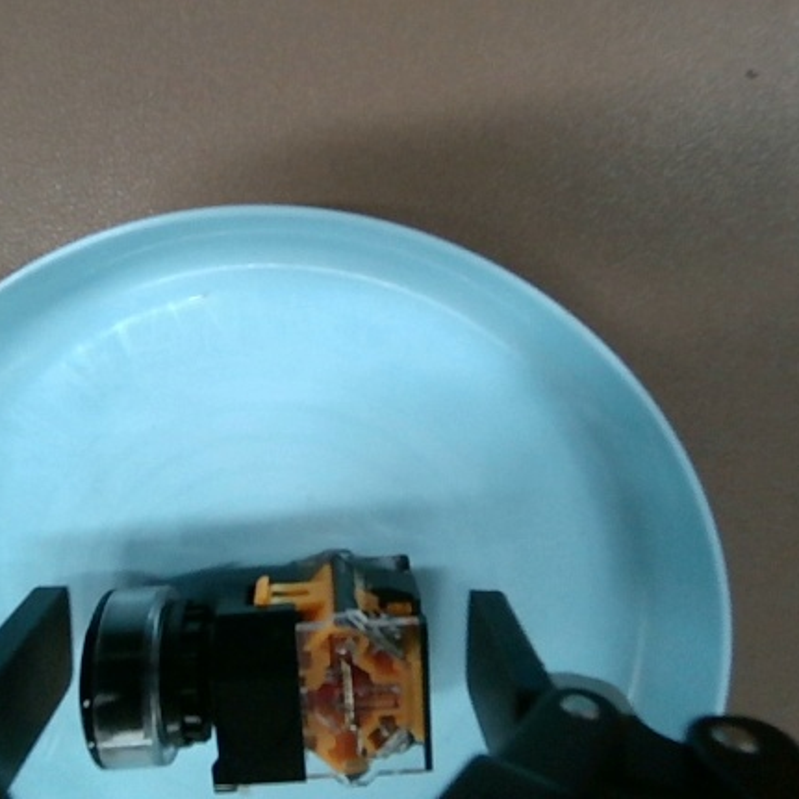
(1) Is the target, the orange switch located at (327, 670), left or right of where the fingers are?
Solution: Right
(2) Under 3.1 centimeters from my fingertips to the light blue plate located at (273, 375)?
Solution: No
